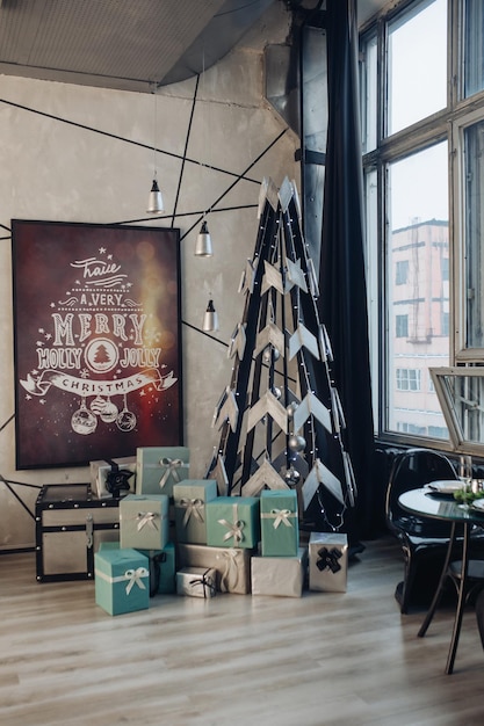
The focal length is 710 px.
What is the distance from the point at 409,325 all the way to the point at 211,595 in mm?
2264

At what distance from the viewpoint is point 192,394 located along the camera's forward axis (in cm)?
509

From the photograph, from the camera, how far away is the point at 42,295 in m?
4.67

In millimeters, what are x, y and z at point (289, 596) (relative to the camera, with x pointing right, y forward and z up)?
(246, 3660, -1208)

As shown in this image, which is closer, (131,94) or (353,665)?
(353,665)

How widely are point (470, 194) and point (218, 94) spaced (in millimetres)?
2036

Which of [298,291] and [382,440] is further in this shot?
[382,440]

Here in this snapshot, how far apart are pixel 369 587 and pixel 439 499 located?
987mm

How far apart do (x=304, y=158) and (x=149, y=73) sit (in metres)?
1.32

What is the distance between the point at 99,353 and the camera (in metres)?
4.82

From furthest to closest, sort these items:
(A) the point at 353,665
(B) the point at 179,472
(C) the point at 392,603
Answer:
1. (B) the point at 179,472
2. (C) the point at 392,603
3. (A) the point at 353,665

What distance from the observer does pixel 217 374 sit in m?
5.16

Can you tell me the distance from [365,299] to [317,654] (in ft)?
8.42

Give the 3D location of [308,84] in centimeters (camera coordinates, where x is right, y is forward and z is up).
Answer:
(49, 526, 207)

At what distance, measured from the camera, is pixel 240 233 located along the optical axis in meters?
5.24

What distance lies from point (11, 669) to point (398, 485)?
6.75ft

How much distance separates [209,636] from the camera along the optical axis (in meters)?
3.14

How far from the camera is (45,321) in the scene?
184 inches

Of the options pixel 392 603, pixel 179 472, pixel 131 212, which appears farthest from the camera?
pixel 131 212

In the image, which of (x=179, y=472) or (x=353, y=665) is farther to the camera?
(x=179, y=472)

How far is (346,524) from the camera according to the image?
15.5 ft

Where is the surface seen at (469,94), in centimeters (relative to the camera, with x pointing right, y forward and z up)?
(135, 420, 159)

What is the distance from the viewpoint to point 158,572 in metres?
3.74
